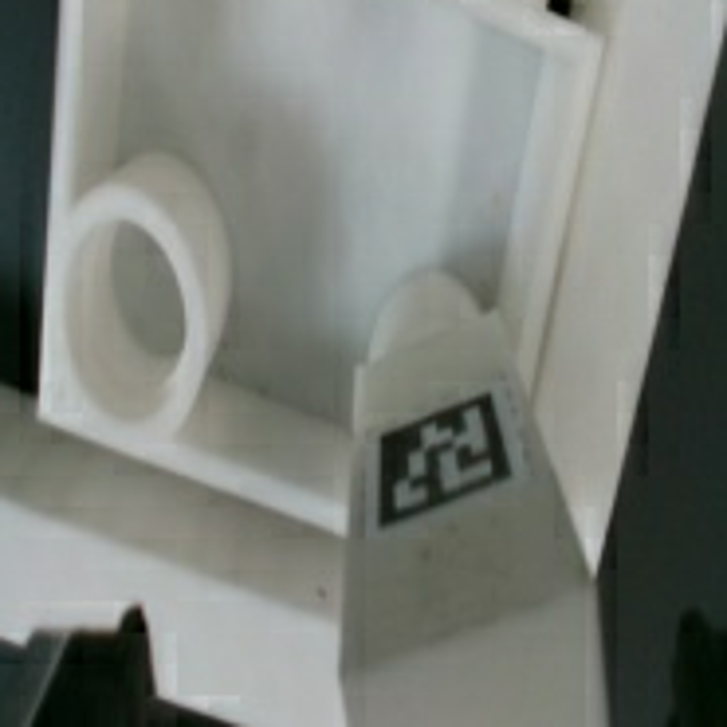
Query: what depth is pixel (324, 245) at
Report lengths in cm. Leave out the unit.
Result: 15.5
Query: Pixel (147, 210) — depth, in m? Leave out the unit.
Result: 0.130
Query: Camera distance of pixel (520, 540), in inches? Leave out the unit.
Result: 3.2
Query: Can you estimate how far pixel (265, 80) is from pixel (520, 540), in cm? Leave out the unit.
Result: 9.5
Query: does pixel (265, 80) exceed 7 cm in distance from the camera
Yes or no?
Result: yes
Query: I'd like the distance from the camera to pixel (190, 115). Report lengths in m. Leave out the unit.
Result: 0.150
